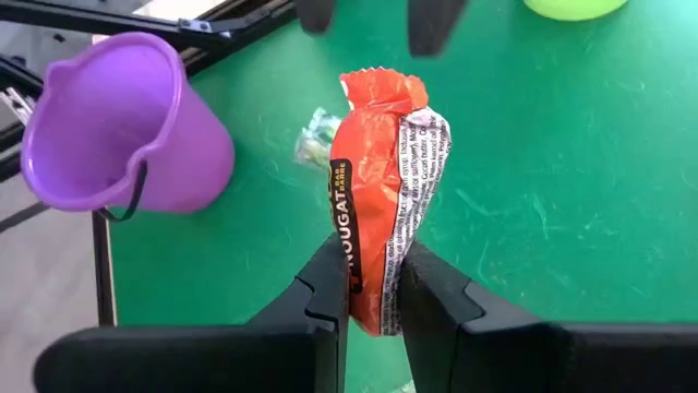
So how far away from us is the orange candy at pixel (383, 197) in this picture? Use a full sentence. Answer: The camera sees the orange candy at pixel (383, 197) at a depth of 8.3 cm.
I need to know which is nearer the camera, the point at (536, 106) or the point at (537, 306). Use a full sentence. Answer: Measured from the camera, the closer of the point at (536, 106) and the point at (537, 306) is the point at (537, 306).
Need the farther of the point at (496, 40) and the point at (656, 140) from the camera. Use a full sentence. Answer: Measured from the camera, the farther of the point at (496, 40) and the point at (656, 140) is the point at (496, 40).
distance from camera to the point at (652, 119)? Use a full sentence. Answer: The point at (652, 119) is at a depth of 29.8 cm.
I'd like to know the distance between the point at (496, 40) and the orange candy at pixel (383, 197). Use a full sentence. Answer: The point at (496, 40) and the orange candy at pixel (383, 197) are 35.1 cm apart.
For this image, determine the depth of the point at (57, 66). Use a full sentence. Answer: In this image, the depth of the point at (57, 66) is roughly 32.5 cm.
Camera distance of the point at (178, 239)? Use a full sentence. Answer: Along the camera's viewing axis, the point at (178, 239) is 39.7 cm out.
